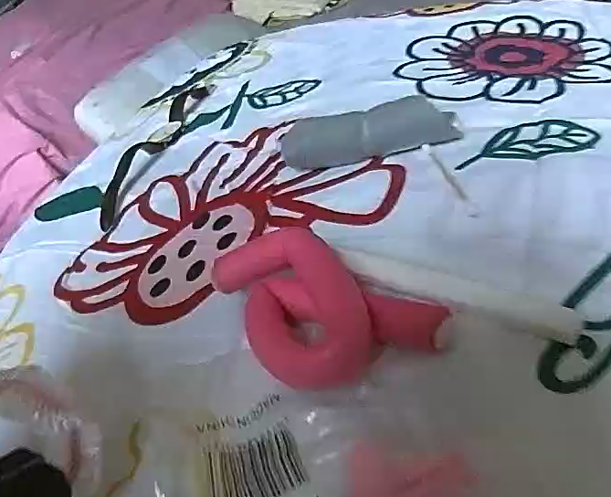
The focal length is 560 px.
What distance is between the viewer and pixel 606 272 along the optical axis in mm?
176

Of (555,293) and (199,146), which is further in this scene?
(199,146)

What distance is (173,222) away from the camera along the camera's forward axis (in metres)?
0.305

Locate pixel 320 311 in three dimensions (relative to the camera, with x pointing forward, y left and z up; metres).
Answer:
(0.178, -0.005, -0.020)

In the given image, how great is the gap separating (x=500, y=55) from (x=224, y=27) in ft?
5.050

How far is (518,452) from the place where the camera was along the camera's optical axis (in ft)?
0.454

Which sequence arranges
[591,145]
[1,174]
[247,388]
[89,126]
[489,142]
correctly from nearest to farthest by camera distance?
[247,388], [591,145], [489,142], [1,174], [89,126]

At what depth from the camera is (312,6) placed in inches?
82.89

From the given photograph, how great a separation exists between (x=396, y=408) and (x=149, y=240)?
0.186m

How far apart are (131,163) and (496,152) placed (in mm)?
260

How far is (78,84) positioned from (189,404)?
145.7 cm

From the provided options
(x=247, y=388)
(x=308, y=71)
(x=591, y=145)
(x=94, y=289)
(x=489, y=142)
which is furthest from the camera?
(x=308, y=71)

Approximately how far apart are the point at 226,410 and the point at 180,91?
1.278ft

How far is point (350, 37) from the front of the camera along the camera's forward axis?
461 mm

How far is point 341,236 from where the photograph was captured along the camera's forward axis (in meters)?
0.240

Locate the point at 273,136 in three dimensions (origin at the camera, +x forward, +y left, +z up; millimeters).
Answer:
(342, 21, 69)

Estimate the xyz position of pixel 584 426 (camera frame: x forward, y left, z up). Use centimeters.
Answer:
(13.7, -7.7, -4.8)

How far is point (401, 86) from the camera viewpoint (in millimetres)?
342

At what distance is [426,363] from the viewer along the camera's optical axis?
0.174 m

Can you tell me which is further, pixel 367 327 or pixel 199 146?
pixel 199 146

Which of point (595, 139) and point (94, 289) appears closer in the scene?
point (595, 139)

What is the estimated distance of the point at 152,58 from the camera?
152.8cm

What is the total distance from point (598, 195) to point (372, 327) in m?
0.114
